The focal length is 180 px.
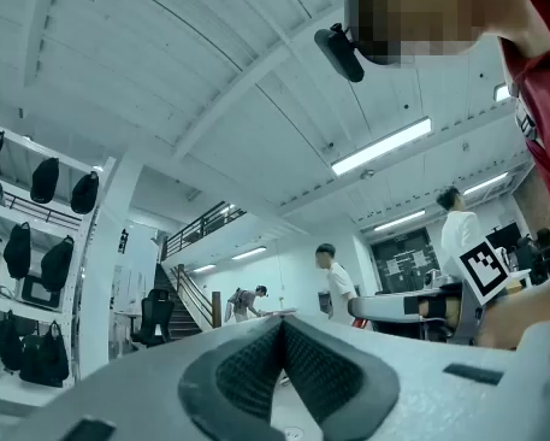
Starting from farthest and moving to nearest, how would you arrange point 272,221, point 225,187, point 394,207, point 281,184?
point 394,207, point 272,221, point 281,184, point 225,187

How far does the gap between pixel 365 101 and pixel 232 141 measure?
1570 millimetres

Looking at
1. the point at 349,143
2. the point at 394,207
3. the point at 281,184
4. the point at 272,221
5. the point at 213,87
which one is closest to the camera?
the point at 213,87

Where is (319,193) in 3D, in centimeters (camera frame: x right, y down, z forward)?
(74.8, -45.9, 299.5)

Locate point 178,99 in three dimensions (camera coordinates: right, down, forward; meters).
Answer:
(-0.952, -1.208, 1.507)

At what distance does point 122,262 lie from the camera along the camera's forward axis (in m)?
4.89

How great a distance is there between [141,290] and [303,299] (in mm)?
3384

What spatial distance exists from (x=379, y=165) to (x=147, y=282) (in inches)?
176.77

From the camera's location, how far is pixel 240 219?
3.86m

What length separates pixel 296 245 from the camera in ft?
14.34

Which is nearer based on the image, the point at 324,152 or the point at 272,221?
the point at 324,152

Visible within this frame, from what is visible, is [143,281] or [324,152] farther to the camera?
[143,281]

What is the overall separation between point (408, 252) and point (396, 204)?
2.31m

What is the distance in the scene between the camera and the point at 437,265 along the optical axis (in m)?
4.31

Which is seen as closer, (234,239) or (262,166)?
(262,166)

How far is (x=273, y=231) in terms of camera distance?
172.98 inches

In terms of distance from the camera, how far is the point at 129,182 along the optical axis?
146.6 cm

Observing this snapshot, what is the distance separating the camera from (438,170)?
2732mm

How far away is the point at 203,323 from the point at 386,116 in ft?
17.15

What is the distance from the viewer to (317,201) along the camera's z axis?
3.07 m

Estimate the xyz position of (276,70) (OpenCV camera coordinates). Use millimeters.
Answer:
(7, -1354, 1385)

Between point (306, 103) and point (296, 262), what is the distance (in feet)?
11.02

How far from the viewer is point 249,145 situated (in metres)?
2.14
